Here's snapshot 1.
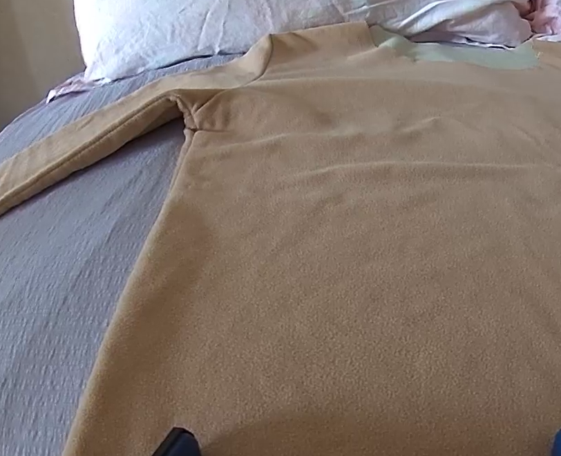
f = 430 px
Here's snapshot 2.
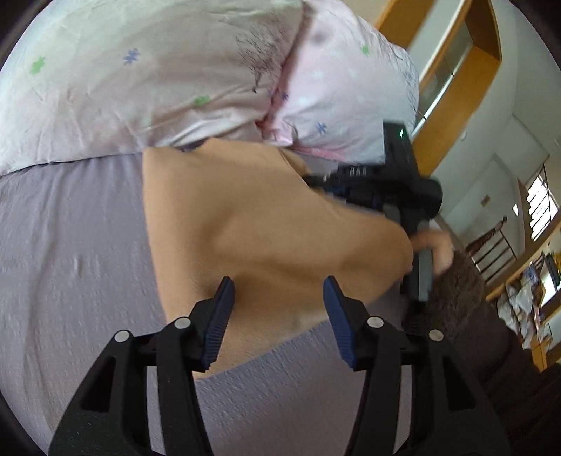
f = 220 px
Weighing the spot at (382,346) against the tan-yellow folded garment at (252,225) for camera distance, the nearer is the spot at (382,346).
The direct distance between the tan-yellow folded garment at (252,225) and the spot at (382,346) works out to 5.0 inches.
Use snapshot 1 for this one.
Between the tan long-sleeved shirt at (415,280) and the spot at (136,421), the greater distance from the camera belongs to the tan long-sleeved shirt at (415,280).
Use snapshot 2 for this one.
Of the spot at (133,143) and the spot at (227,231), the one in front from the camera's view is the spot at (227,231).
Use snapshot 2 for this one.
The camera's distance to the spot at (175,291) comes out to 4.8 inches.
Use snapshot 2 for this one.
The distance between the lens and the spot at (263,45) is 9.1 inches.
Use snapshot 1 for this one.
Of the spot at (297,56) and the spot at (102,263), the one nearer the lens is the spot at (102,263).
